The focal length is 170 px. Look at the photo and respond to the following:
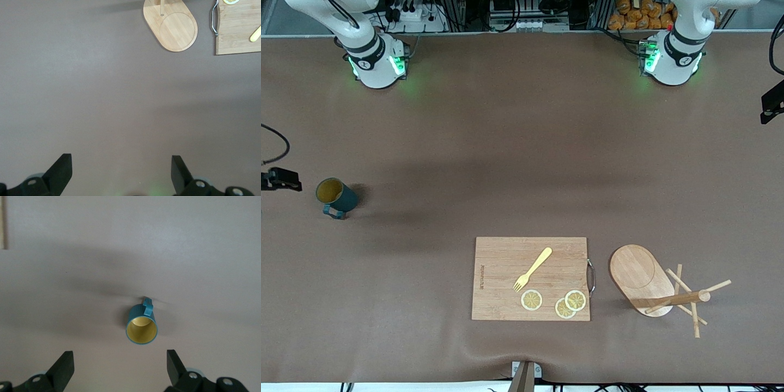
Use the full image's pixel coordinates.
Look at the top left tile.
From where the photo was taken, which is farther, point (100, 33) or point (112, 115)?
point (112, 115)

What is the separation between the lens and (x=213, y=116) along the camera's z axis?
2.079 ft

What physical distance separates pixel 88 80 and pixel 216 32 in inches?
18.68

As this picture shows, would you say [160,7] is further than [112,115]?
No

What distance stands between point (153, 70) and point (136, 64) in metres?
0.068

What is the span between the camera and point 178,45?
0.583m

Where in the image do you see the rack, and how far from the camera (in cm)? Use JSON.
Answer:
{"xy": [175, 24], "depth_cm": 57.1}

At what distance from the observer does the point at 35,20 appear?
0.593m

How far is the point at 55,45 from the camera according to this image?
1.989ft

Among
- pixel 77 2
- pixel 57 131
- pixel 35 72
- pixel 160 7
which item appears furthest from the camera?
pixel 57 131

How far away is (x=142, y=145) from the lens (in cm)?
66.4

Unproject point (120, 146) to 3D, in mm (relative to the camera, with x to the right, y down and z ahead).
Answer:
(-38, 191, 668)

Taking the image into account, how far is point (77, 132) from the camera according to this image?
66.4 centimetres

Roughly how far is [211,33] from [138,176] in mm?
607

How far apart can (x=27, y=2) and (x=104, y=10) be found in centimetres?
26.4

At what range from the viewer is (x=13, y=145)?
2.238 feet

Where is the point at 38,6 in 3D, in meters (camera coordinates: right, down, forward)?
(-0.316, -0.313, 0.585)

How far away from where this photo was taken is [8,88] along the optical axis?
639mm
